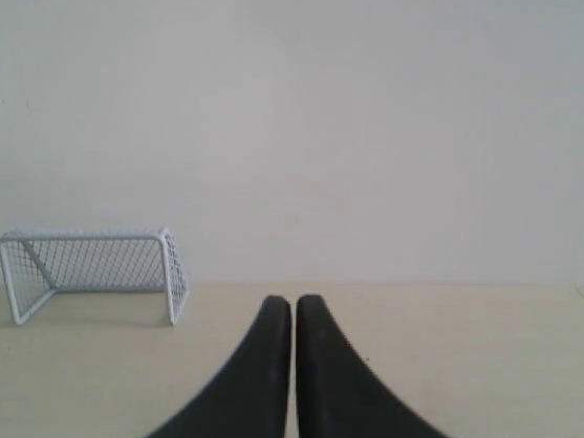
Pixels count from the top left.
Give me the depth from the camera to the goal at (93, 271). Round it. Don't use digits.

Seventy-two centimetres

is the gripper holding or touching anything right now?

No, it doesn't appear to be holding or touching anything.

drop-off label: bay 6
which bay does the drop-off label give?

bay 6

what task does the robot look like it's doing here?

It's not certain, but the small netted goal suggests a task like putting a ball in the net.

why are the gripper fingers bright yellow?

They aren't yellow, the gripper fingers are black.

